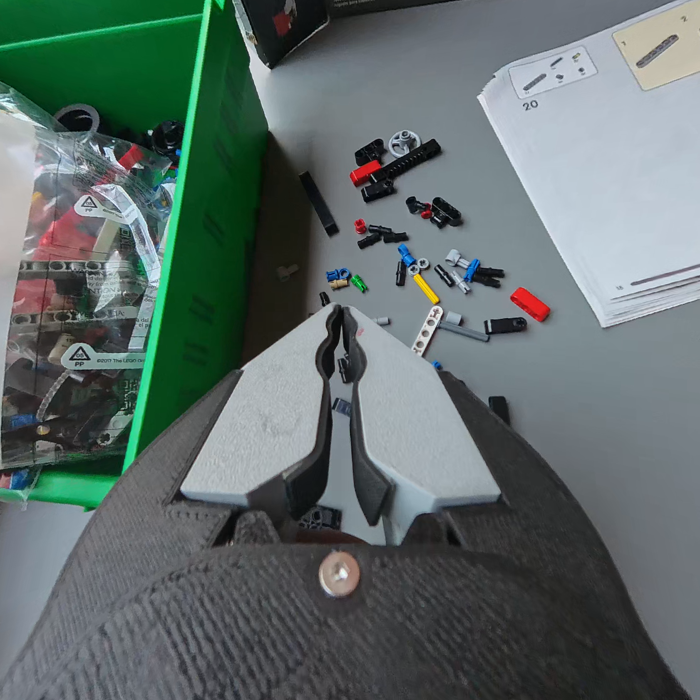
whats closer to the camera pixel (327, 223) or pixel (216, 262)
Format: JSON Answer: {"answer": "pixel (216, 262)"}
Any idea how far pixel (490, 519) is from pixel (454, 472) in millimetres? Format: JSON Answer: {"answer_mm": 10}
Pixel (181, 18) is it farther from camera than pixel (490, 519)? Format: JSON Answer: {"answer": true}
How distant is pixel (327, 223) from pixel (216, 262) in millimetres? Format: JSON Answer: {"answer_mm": 89}
